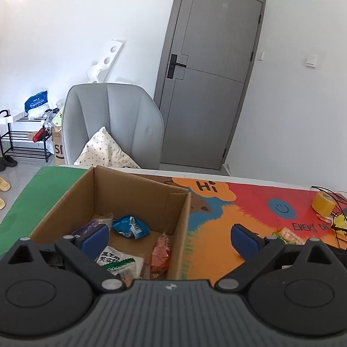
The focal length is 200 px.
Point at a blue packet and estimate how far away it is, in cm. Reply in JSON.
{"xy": [131, 226], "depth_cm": 28.7}
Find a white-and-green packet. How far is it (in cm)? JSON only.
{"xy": [119, 262], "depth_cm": 20.7}
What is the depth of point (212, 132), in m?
1.961
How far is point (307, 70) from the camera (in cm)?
91.4
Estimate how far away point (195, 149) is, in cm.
204.8
